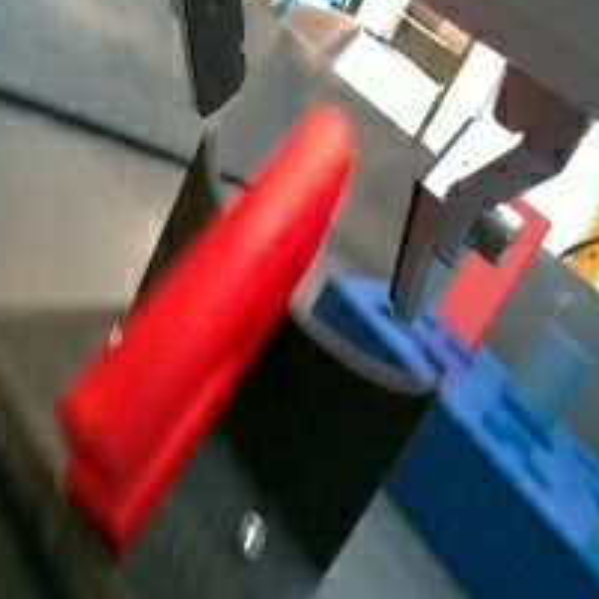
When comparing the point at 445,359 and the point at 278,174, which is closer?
the point at 278,174

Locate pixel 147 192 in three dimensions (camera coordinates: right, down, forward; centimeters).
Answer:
(-11.0, -5.9, 33.2)

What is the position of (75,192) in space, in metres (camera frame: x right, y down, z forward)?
(-0.130, -0.047, 0.263)

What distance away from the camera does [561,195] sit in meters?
0.60

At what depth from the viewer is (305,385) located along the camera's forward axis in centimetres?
17.1

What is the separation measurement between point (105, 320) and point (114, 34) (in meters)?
0.26

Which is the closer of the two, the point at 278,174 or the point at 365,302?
the point at 278,174

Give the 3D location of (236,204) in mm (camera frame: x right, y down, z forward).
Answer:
(-16, -19, 119)

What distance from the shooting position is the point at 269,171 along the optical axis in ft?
0.41

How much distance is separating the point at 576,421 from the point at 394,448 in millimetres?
440

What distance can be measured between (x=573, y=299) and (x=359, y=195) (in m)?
0.26

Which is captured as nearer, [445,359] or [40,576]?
[40,576]

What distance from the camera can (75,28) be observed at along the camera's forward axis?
33.2 cm

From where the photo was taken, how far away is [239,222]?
11.4 cm

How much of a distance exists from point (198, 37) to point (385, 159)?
1.605ft

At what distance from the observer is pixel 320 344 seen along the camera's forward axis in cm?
16.8

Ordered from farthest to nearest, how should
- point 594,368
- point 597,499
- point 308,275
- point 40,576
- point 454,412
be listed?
point 594,368 > point 308,275 > point 597,499 > point 454,412 > point 40,576

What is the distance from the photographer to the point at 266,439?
178mm

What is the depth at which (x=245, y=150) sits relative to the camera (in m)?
0.54

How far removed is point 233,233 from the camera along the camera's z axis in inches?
4.42

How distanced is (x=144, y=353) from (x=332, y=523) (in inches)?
3.93

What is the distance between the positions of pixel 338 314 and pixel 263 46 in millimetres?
422

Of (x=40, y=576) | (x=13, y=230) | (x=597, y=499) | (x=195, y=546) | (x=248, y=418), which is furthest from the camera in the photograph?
(x=597, y=499)
